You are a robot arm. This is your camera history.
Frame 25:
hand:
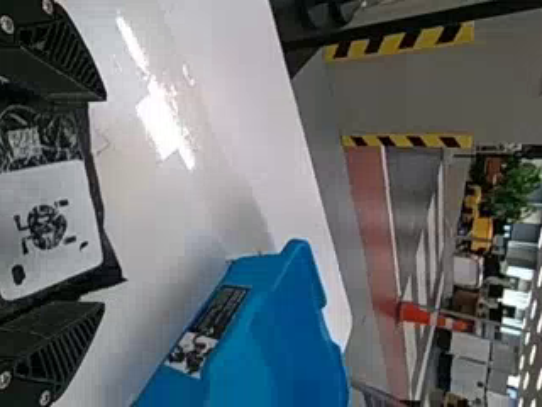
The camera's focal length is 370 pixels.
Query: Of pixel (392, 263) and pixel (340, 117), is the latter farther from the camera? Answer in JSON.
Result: {"estimate": false}
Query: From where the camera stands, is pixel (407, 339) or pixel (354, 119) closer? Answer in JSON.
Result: {"estimate": "pixel (354, 119)"}
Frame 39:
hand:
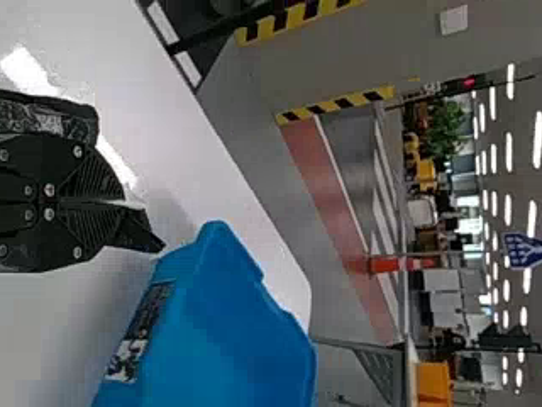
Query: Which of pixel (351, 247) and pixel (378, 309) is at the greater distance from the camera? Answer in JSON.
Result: {"estimate": "pixel (378, 309)"}
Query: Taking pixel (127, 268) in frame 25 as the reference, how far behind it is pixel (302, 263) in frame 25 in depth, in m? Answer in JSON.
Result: {"estimate_m": 0.10}
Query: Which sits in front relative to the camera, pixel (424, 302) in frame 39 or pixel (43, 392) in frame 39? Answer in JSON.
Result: {"estimate": "pixel (43, 392) in frame 39"}
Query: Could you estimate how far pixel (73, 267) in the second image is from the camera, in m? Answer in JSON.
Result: {"estimate_m": 0.29}
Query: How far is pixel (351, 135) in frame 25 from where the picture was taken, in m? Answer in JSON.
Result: {"estimate_m": 2.58}
